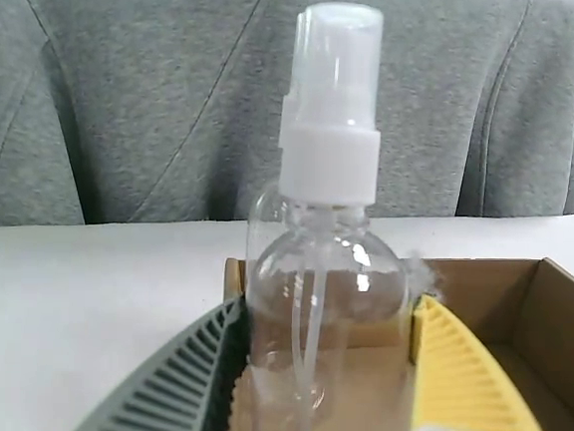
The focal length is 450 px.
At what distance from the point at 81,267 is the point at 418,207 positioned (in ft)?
0.981

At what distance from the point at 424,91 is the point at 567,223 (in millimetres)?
193

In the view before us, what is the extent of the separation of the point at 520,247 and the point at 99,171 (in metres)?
0.366

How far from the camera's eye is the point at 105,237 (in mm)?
360

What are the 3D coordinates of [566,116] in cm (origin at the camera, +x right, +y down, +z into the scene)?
(25.1, -8.9, 40.0)

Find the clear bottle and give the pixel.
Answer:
[327,302]

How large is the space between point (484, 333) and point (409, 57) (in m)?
0.222

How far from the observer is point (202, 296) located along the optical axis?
0.967ft

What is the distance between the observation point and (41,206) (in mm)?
385

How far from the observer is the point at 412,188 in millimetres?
427

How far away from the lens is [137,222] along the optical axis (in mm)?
416

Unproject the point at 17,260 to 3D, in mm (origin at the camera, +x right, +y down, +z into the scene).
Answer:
(-191, 32, 323)

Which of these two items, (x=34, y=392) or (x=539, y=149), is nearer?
(x=34, y=392)

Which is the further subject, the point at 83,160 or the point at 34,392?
the point at 83,160

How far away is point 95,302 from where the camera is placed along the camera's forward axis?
284mm

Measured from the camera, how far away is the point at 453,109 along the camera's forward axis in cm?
38.7

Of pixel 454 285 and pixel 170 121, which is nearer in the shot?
pixel 454 285

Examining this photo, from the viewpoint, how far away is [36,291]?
29.1 centimetres
